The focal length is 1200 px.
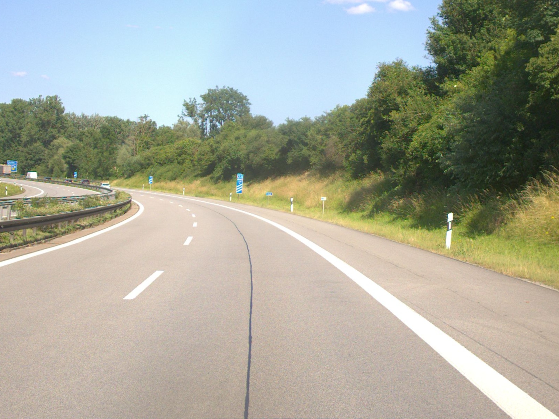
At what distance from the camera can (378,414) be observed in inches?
322

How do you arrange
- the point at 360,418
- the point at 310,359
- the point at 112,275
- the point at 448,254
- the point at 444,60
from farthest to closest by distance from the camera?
the point at 444,60 → the point at 448,254 → the point at 112,275 → the point at 310,359 → the point at 360,418

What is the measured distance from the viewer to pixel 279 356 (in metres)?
11.1

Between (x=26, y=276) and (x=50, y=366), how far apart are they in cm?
1103

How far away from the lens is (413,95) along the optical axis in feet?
214

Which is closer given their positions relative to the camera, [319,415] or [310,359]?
[319,415]

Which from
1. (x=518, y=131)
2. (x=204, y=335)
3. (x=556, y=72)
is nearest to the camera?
(x=204, y=335)

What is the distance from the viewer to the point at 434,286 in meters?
18.8

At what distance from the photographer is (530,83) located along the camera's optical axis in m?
42.0

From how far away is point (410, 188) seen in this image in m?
65.8

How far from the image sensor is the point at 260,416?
8.12 meters

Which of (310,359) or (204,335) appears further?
(204,335)

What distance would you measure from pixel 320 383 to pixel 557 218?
25906 mm

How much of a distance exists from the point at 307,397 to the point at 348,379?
3.02 feet

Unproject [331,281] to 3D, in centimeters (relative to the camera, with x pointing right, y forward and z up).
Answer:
(86, 1983, -119)

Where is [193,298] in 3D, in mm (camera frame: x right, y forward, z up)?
(-1232, 17163, -1259)

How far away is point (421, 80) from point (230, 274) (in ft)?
148

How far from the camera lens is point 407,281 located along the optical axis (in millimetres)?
19754

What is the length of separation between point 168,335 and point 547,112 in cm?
3625

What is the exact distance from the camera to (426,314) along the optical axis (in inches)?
578

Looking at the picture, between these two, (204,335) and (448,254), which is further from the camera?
(448,254)

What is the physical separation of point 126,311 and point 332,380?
611 centimetres

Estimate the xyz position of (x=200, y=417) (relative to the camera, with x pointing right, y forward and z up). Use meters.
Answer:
(-0.53, 8.06, -1.39)
